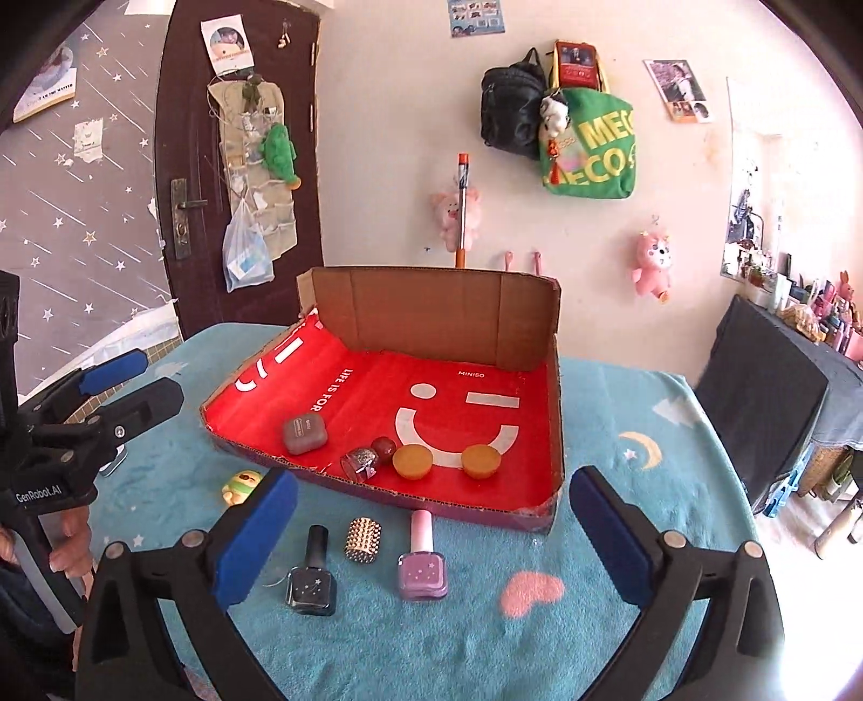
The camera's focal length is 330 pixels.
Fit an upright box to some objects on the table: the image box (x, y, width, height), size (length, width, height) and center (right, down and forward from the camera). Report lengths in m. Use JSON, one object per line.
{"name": "black nail polish bottle", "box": [286, 525, 51, 91], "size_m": [0.074, 0.037, 0.018], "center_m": [-0.089, 0.164, 0.197]}
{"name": "purple nail polish bottle", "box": [398, 510, 50, 91], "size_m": [0.073, 0.034, 0.017], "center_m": [-0.007, 0.153, 0.215]}
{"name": "gold studded cylinder", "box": [345, 517, 36, 46], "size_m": [0.029, 0.024, 0.023], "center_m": [-0.052, 0.148, 0.221]}

